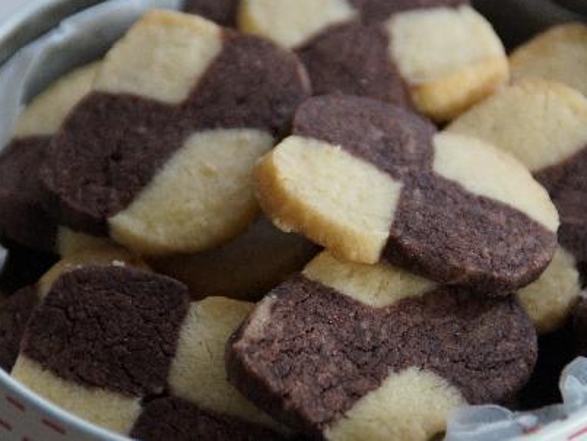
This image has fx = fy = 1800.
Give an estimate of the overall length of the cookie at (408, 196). 49 millimetres
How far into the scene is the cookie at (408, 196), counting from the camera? 297 millimetres
